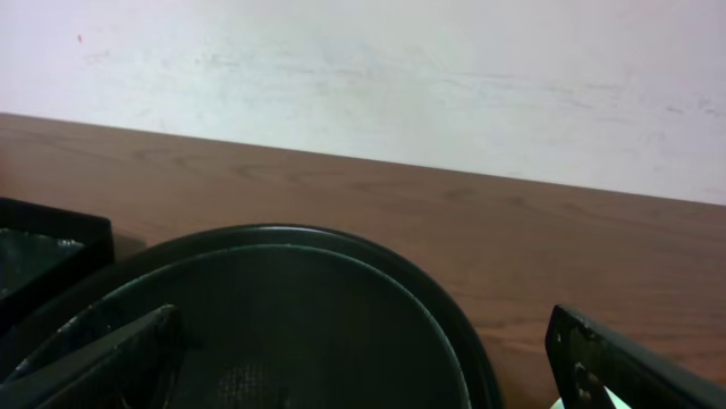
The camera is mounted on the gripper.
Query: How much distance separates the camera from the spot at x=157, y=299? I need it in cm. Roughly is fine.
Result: 33 centimeters
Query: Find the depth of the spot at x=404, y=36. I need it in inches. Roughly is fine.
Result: 21 inches
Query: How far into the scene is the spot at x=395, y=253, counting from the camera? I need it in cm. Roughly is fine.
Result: 37 centimeters
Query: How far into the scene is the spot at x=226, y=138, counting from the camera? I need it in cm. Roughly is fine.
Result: 68 centimeters
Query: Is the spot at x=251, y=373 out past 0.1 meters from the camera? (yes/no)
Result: Yes
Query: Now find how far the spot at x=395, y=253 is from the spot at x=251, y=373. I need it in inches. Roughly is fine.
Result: 7 inches
